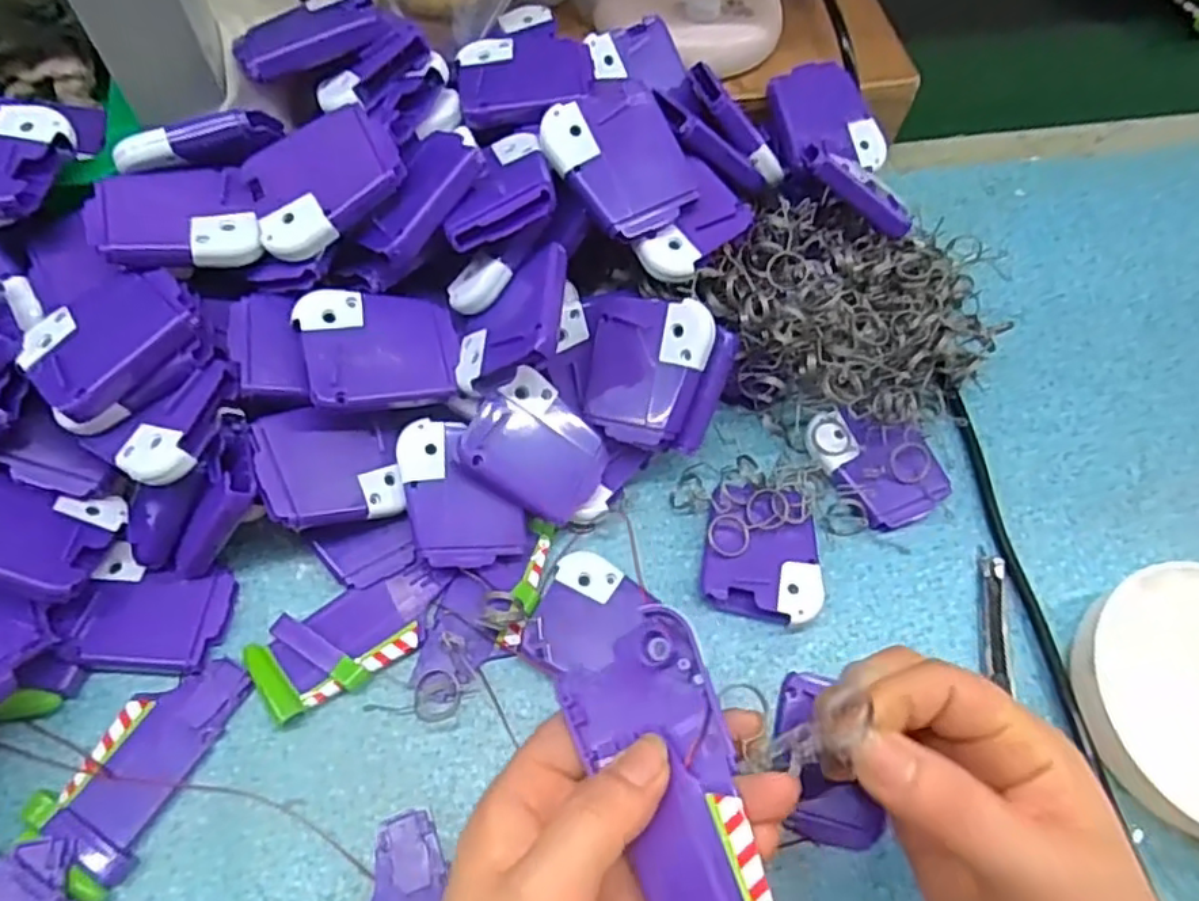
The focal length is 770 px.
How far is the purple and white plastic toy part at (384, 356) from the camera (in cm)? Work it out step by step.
Endpoints: (301, 349), (458, 349)
Real size ≈ 6.5 cm
Size in the image = 458 - 301 = 157 px
Distance from the camera = focal length · real size / size in the image = 770 · 6.5 / 157 = 31.9 cm
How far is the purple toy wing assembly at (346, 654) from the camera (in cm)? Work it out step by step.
Endpoints: (251, 677), (450, 578)
Real size ≈ 9.2 cm
Size in the image = √((450 - 251)² + (677 - 578)²) = 222 px
Distance from the camera = focal length · real size / size in the image = 770 · 9.2 / 222 = 31.9 cm
